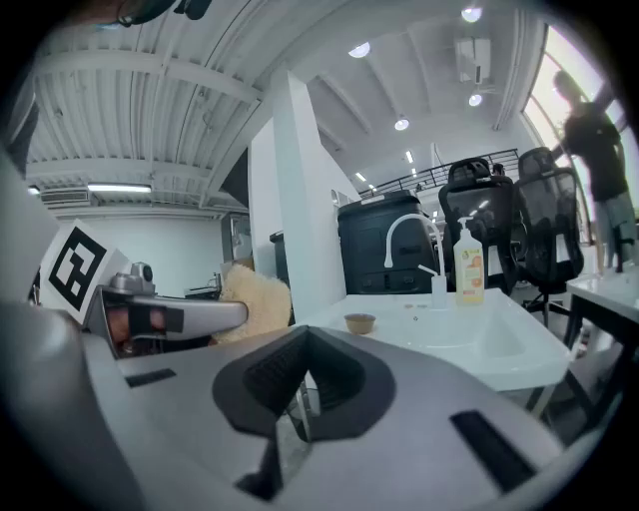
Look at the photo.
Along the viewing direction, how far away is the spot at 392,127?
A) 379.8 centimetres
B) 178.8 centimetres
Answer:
A
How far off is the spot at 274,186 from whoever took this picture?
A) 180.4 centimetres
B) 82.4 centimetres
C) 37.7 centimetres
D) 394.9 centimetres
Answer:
A
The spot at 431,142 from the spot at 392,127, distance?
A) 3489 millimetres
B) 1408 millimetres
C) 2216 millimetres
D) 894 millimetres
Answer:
B
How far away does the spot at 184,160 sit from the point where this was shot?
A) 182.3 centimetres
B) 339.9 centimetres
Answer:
A
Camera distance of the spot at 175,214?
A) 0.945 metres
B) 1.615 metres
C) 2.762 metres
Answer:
C
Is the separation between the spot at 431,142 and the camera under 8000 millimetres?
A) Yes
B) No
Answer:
A
